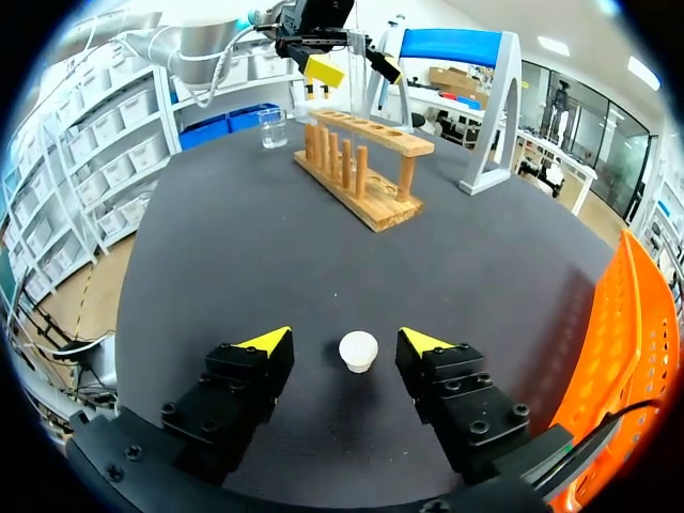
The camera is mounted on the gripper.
the table at pixel [213, 267] camera range - 19.4 centimeters.
point [187, 144] or the white stopper at pixel [359, 351] in front - The white stopper at pixel [359, 351].
point [224, 274] range from camera - 18.8 centimeters.
